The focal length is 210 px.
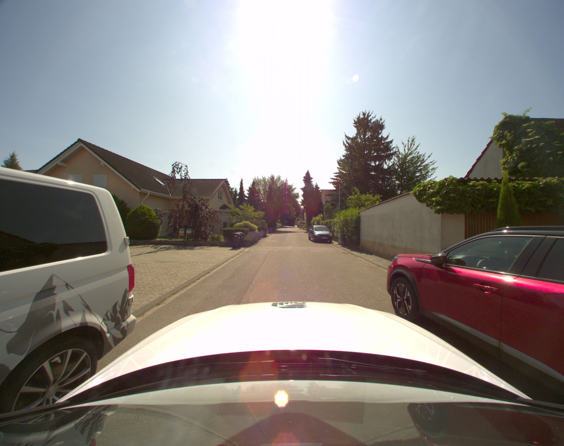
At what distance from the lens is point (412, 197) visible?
7.37 m

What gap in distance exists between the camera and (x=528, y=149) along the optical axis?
712 centimetres

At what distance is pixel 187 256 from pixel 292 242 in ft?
27.0

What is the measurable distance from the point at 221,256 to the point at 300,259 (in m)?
3.83

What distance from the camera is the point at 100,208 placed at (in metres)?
2.01

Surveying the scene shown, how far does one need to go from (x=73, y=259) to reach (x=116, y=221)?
575mm

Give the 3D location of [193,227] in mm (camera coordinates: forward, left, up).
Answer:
(14801, 6453, -407)

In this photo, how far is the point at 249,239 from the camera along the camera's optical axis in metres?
14.4

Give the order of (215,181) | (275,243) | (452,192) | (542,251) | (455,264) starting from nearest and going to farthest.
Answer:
1. (542,251)
2. (455,264)
3. (452,192)
4. (275,243)
5. (215,181)

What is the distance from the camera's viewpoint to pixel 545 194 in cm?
525

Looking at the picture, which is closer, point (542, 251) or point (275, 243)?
point (542, 251)

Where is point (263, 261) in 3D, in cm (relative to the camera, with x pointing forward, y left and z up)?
(857, 90, -158)

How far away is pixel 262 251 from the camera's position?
11431 mm

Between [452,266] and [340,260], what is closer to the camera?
[452,266]

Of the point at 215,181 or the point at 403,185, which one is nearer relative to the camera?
the point at 215,181

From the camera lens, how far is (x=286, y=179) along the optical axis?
43736 mm

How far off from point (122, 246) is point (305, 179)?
4486 centimetres

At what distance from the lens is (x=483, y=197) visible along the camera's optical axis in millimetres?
5354

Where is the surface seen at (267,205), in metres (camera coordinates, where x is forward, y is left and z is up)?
(39.88, 3.48, 3.05)

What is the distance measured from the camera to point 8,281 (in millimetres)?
1275

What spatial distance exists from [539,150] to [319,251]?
892 centimetres

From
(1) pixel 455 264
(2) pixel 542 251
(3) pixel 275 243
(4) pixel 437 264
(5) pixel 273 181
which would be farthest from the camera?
(5) pixel 273 181

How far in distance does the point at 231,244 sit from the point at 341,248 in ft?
23.8
